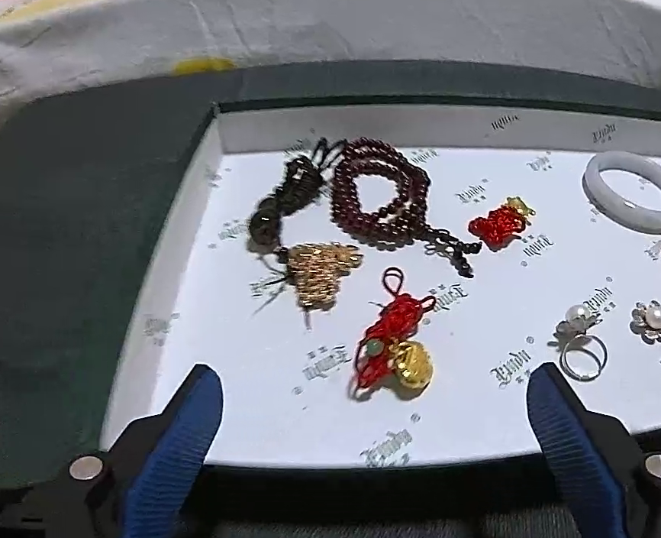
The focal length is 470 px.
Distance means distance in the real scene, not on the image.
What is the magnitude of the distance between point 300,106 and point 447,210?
105 millimetres

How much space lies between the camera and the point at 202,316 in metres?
0.196

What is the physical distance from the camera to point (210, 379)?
112mm

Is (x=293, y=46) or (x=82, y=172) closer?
(x=82, y=172)

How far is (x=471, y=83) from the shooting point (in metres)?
0.376

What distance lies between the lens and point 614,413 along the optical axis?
15.0cm

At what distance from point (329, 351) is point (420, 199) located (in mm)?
97

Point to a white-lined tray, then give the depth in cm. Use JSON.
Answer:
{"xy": [193, 307], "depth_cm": 19.9}

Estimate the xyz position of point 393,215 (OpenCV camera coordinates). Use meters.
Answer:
(0.030, -0.026, 0.224)

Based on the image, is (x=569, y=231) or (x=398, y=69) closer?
(x=569, y=231)

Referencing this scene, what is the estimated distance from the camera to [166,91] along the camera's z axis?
398mm

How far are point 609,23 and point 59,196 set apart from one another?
51.8 cm

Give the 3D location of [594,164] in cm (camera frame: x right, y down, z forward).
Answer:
(15.5, -6.1, 24.3)

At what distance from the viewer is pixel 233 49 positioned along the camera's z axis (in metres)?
0.438

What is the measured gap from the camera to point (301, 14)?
41.7cm

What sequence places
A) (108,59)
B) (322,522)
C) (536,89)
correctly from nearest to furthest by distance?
(322,522) < (536,89) < (108,59)

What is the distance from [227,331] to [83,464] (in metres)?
0.115

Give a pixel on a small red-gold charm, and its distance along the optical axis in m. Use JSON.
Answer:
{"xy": [498, 225], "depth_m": 0.213}

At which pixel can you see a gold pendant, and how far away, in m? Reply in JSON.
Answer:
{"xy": [394, 345], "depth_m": 0.168}

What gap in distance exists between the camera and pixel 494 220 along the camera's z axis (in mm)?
215
